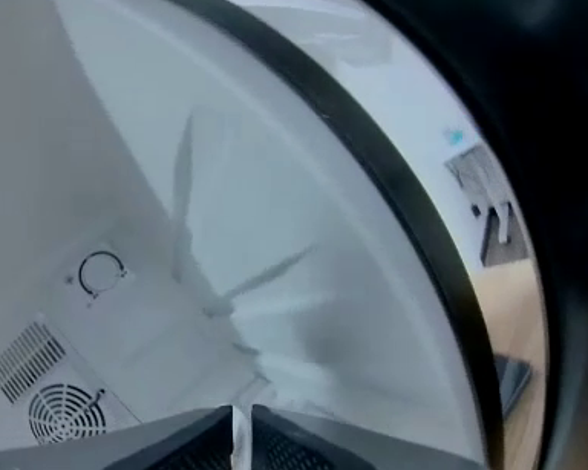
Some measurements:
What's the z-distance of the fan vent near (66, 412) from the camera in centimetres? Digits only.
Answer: 10.2
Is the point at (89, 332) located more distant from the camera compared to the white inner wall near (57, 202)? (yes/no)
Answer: Yes
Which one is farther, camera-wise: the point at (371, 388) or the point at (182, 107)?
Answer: point at (371, 388)
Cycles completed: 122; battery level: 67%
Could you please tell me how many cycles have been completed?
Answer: 122 cycles
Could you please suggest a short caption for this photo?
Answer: Inside a white compartment with vents
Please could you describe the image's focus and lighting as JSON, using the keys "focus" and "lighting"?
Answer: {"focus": "soft, somewhat blurry", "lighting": "fairly bright, with a cool tint"}
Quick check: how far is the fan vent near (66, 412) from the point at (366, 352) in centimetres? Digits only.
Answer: 25.4
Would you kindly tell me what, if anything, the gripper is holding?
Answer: The gripper doesn't appear to be holding anything.
